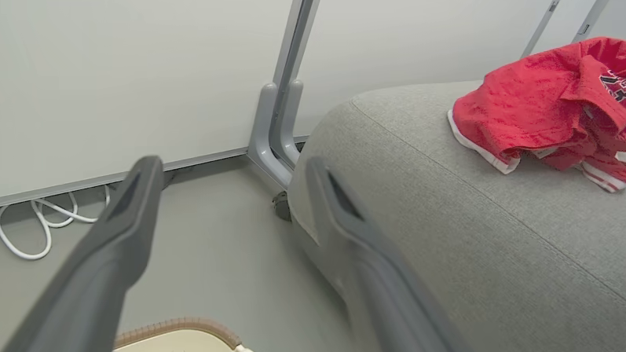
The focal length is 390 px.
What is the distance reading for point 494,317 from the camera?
17.13 inches

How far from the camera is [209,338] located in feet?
1.39

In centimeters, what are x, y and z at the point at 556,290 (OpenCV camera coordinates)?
(22.3, 10.5, 40.0)

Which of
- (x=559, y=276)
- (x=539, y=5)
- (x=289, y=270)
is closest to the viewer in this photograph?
(x=559, y=276)

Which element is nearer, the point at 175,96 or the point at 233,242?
the point at 175,96

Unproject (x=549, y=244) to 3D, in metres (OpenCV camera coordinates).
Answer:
(0.226, 0.065, 0.415)

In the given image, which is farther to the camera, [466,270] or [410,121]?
[410,121]

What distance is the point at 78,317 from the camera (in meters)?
0.06

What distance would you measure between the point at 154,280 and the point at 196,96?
337mm

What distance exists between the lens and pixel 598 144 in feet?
1.51

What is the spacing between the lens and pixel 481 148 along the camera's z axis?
1.606 feet

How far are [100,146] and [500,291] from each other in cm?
61.0

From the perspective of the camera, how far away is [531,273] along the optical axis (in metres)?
0.41

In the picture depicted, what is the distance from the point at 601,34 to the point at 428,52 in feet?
2.21

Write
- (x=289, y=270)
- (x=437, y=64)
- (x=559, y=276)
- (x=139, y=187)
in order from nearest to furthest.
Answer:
(x=139, y=187), (x=559, y=276), (x=289, y=270), (x=437, y=64)

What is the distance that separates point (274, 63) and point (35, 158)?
477mm

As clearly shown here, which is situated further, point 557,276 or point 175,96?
point 175,96

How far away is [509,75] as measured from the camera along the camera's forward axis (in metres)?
0.48

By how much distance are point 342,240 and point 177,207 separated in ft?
2.46

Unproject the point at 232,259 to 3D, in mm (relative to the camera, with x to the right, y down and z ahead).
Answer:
(-149, 155, 709)

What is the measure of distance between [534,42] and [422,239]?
4.448 feet

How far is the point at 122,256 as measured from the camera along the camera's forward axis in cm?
7.1

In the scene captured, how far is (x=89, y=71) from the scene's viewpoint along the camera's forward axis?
1.736ft
